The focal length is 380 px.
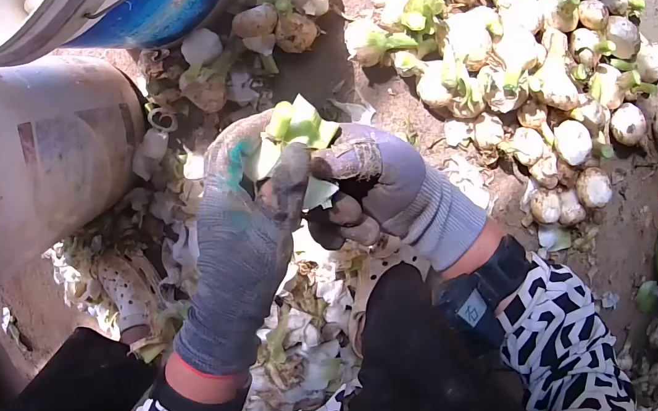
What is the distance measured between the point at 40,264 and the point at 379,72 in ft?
2.507

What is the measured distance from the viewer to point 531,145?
0.438 m

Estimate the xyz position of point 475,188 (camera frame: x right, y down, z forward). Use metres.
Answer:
(0.204, -0.026, 0.499)

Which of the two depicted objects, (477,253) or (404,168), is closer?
(404,168)

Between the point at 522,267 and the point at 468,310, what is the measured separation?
6.3 cm

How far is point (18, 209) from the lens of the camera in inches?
11.01

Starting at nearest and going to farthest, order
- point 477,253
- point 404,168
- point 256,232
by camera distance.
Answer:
point 256,232 → point 404,168 → point 477,253

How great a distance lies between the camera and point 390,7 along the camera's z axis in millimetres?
427

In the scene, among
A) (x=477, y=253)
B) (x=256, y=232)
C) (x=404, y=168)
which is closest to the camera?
(x=256, y=232)

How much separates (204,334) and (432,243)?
18.4 cm

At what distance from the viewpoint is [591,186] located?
417 mm

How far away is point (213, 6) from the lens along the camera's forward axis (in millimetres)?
425

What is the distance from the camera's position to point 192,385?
0.238m

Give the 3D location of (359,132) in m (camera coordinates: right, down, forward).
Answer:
(0.023, -0.053, 0.273)

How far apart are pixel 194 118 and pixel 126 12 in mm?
231

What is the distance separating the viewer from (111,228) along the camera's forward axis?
0.536m

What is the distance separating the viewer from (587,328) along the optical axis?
25.5cm

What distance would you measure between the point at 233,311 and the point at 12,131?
279mm

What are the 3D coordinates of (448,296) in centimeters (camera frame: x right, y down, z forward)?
(9.0, 6.4, 26.7)

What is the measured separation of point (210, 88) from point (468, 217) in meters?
0.337

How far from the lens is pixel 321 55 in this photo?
0.476 meters
